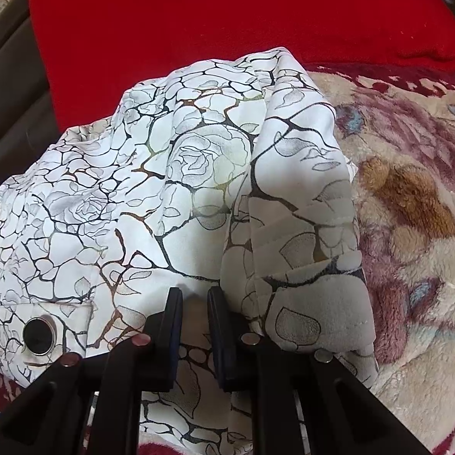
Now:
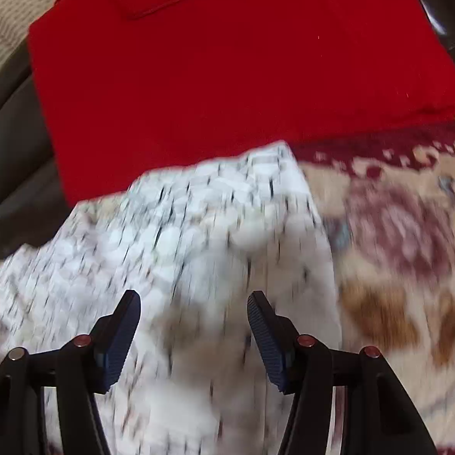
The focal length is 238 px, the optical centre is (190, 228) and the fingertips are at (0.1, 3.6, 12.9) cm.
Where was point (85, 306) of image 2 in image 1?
[65, 204]
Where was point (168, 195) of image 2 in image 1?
[161, 94]
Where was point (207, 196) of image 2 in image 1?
[202, 85]
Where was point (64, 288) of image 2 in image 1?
[46, 192]
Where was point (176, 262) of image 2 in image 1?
[168, 147]
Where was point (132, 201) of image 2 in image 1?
[122, 105]
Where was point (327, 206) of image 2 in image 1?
[334, 97]
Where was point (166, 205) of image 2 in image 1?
[158, 102]
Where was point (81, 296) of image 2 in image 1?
[62, 196]
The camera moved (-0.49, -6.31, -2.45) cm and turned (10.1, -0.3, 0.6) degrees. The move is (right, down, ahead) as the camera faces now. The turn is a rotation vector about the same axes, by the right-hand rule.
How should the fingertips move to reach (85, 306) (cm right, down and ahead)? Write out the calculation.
Same point in image 1: (65, 204)
Lens distortion: too large to triangulate
Depth by eye ≈ 21.7 cm
Right of the camera ≈ -10.8 cm
Down from the camera ≈ 8.0 cm
Offset = (right, down, depth) - fingertips = (-10.8, 8.0, 21.7) - (0.1, 3.6, 12.9) = (-10.9, 4.4, 8.8) cm
Between the fingers? no
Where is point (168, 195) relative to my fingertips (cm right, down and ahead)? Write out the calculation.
Same point in image 1: (161, 94)
Lens distortion: too large to triangulate
Depth by eye ≈ 25.4 cm
Right of the camera = (x - centre x) · depth / focal length = (168 - 190) · 25.4 / 238 = -2.3 cm
Down from the camera = (y - centre y) · depth / focal length = (195 - 228) · 25.4 / 238 = -3.5 cm
Offset = (right, down, depth) - fingertips = (-2.3, -3.5, 25.4) - (0.1, 3.6, 12.9) = (-2.4, -7.1, 12.5) cm
Between the fingers? no
